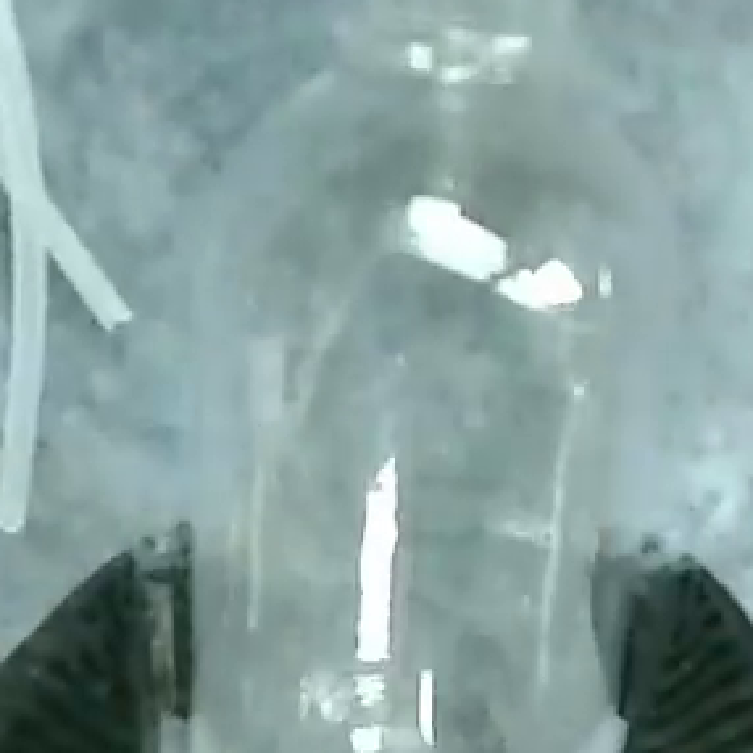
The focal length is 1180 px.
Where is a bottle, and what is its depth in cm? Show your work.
Location: (425, 269)
Endpoints: (205, 423), (626, 435)
Size in the image = √((626 − 205)² + (435 − 423)²) = 421 px
Real size ≈ 4.3 cm
Depth = focal length × real size / size in the image = 1180 × 4.3 / 421 = 12.1 cm
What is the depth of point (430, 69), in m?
0.110
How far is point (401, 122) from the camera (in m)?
0.110
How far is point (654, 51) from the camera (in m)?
0.114
